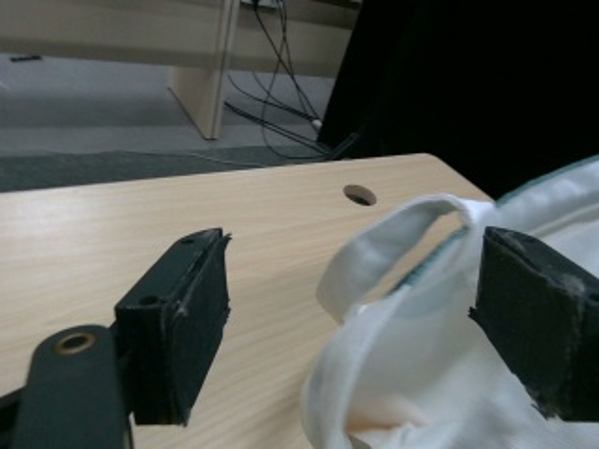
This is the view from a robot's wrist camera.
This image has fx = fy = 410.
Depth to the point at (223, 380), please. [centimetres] Roughly 30.9 cm.
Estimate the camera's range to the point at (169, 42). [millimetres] Roughly 1523 mm.
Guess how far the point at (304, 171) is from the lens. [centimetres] 58.6 cm.
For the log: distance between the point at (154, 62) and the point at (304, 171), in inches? They're about 48.7 in apart.
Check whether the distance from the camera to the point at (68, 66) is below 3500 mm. Yes
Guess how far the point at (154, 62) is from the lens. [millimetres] 1556 mm.
